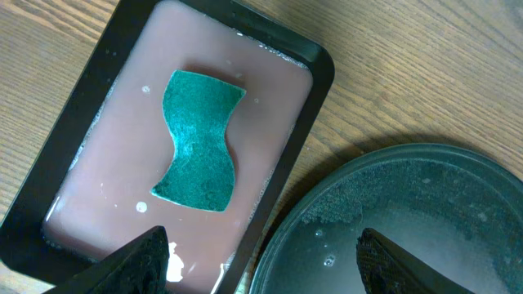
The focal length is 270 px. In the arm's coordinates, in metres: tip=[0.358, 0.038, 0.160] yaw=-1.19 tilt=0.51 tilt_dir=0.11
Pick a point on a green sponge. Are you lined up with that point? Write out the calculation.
Green sponge: pixel (202, 99)
Where the gripper would land: (237, 187)
Error right in the image ≈ -0.033 m
Error up in the image ≈ 0.079 m
Image right, in the arm's axes = (cos(yaw), sin(yaw)) = (cos(-1.19), sin(-1.19)) = (0.372, -0.928)
Image up, in the arm's axes = (-sin(yaw), cos(yaw)) = (0.928, 0.372)
Move = error right × image right + error up × image up = -0.033 × (0.372, -0.928) + 0.079 × (0.928, 0.372) = (0.061, 0.060) m
Target = tip + move = (0.358, 0.038) + (0.061, 0.060) = (0.419, 0.098) m
Length of the move = √(0.061² + 0.060²) = 0.086 m
Lined up (within 0.02 m)? 0.086 ≥ 0.02, so no
